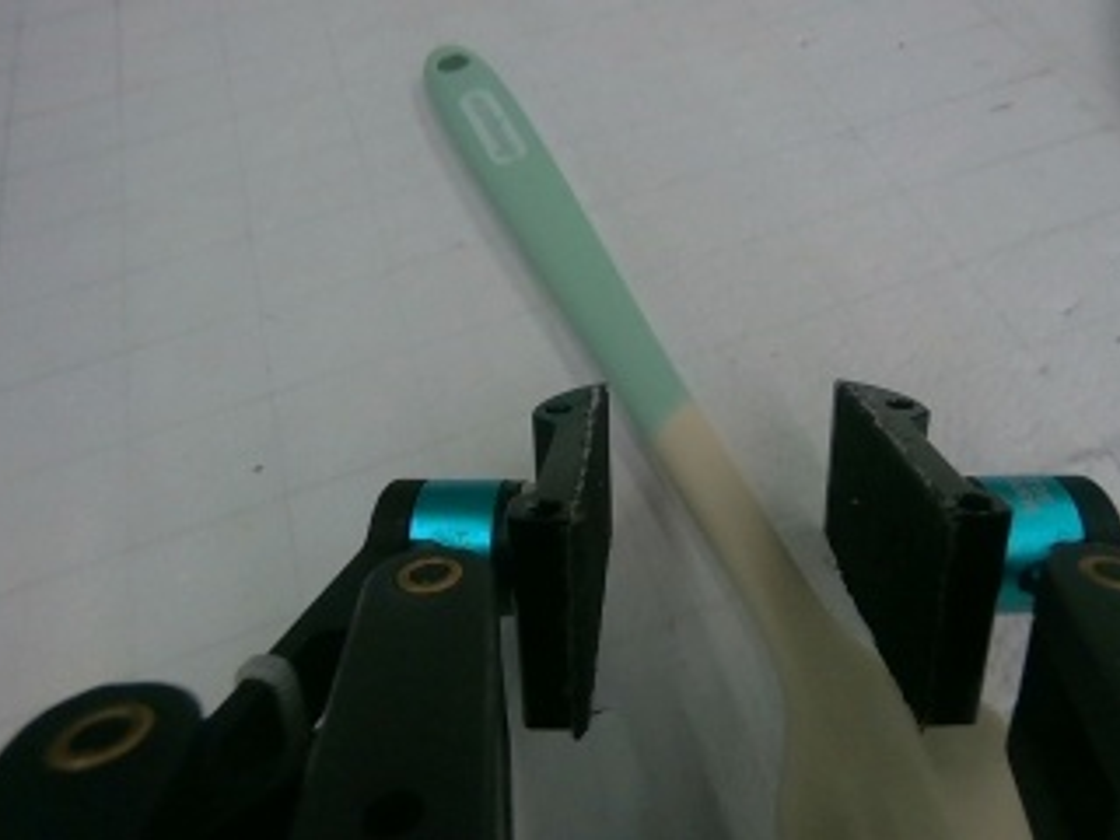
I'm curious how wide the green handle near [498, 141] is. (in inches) 0.5 inches.
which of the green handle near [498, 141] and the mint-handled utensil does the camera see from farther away The green handle.
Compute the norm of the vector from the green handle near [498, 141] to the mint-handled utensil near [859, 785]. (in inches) 5.1 inches.
